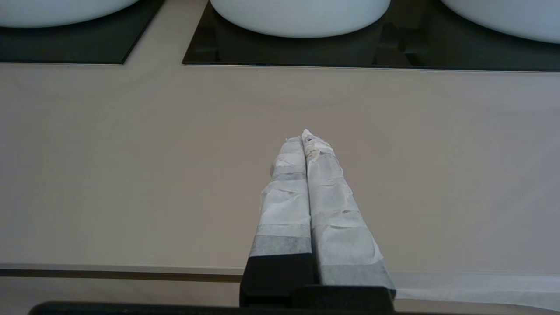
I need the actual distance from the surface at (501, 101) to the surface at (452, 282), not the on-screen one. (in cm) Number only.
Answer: 22.8
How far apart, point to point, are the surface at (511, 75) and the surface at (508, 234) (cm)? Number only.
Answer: 22.4
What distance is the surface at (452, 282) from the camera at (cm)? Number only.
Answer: 20.1
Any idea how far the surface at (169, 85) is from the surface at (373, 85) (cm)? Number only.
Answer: 24.5
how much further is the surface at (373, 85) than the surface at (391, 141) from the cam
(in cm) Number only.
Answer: 5.1
